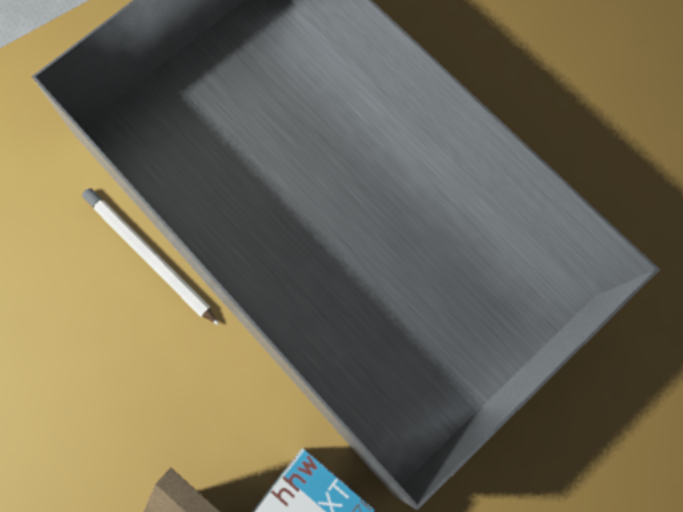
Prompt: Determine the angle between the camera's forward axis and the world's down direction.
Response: ~15 degrees

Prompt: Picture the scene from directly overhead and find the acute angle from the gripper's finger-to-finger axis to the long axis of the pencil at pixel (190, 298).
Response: ~45 degrees

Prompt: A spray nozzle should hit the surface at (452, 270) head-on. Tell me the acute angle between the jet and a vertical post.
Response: ~0 degrees

